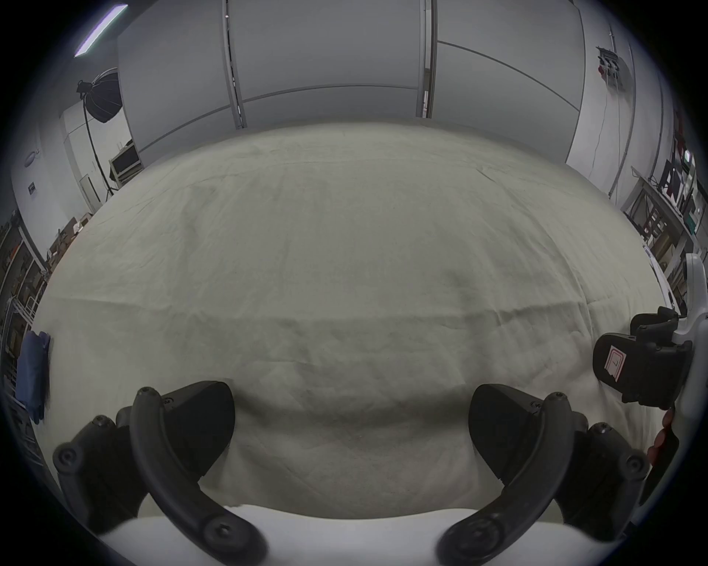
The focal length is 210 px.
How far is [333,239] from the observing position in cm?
12.7

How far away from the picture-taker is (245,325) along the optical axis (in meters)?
0.092

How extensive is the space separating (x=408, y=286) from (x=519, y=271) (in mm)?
85

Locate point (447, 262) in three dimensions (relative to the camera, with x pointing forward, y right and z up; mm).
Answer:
(115, 55, 13)

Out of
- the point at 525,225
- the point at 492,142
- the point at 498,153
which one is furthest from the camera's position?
the point at 492,142

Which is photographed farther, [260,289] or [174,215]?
[174,215]

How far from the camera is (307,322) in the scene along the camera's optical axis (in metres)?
0.094

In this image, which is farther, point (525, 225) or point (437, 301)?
point (525, 225)

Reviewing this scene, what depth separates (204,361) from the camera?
0.080m

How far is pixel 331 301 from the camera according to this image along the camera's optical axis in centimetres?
10.0

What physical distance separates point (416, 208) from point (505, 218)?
0.085 m

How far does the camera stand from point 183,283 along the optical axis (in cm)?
10.7

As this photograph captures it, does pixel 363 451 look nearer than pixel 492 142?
Yes

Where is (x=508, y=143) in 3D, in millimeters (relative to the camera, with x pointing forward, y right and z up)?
(441, 486, 443)

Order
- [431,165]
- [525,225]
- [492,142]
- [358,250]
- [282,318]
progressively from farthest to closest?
1. [492,142]
2. [431,165]
3. [525,225]
4. [358,250]
5. [282,318]

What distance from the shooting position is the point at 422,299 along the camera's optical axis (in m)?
0.101

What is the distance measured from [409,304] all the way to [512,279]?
3.03 inches

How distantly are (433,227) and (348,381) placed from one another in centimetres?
11.2

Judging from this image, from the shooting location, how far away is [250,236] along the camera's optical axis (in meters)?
0.132

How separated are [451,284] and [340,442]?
0.305 ft

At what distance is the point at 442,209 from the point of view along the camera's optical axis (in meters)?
0.149

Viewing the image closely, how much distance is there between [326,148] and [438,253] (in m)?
0.229

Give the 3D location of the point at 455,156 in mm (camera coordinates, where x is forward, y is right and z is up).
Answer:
(241, 145, 183)
